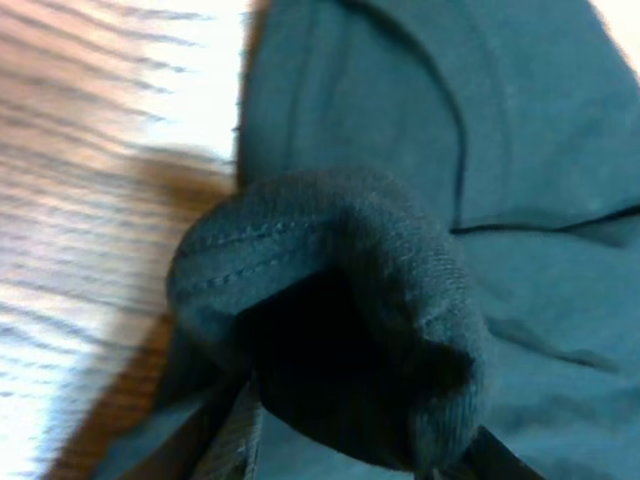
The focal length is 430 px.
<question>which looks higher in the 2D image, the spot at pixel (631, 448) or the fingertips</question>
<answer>the fingertips</answer>
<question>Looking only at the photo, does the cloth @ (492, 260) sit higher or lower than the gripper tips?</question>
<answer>higher</answer>
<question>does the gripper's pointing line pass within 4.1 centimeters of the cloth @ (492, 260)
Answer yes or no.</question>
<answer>no</answer>
